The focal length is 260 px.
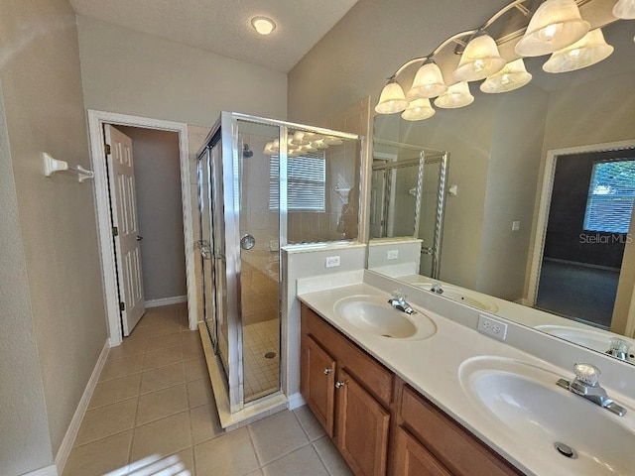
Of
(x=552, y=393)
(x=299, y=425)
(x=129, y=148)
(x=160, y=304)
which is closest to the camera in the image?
(x=552, y=393)

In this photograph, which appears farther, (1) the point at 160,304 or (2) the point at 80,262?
(1) the point at 160,304

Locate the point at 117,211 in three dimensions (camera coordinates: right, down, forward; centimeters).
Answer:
(-188, -25, 246)

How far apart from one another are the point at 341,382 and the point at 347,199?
1223mm

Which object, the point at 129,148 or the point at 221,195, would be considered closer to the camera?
the point at 221,195

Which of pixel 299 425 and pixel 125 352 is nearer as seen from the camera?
pixel 299 425

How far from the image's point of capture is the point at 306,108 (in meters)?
2.52

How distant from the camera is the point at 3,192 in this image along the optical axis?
1105mm

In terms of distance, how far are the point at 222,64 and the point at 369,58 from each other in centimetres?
160

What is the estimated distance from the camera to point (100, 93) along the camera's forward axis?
2.19 m

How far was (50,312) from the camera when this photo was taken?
1371 millimetres

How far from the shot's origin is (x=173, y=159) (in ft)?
10.9

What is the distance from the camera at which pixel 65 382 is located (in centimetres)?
150

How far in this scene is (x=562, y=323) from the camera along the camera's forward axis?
0.98 meters

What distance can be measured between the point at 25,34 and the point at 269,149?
4.30ft

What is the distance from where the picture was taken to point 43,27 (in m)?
1.50

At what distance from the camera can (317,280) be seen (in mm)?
1698

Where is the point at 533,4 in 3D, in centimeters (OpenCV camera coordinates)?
(80, -87, 98)

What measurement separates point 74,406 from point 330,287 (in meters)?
1.72

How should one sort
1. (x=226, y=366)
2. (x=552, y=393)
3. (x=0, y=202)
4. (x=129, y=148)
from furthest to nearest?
(x=129, y=148) > (x=226, y=366) > (x=0, y=202) > (x=552, y=393)

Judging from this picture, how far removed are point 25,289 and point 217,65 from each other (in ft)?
7.79

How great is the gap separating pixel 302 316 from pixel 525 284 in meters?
1.16

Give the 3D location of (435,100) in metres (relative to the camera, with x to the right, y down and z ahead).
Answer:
(0.63, -0.74, 1.41)
